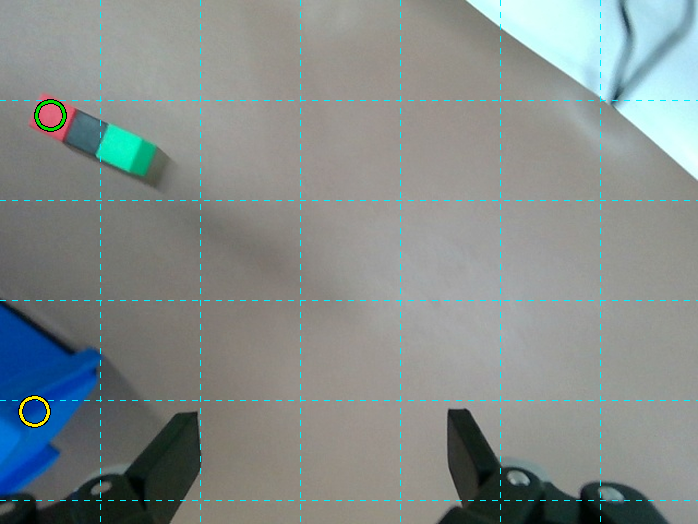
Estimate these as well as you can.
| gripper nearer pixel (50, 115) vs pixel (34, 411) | pixel (34, 411) |
